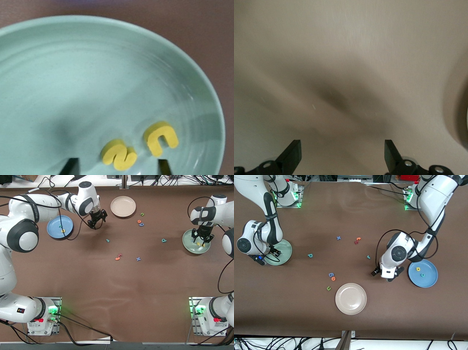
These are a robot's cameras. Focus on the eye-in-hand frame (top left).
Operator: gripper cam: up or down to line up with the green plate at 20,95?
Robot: Up.
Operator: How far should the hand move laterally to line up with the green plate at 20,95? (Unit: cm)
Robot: Left 6.0 cm.
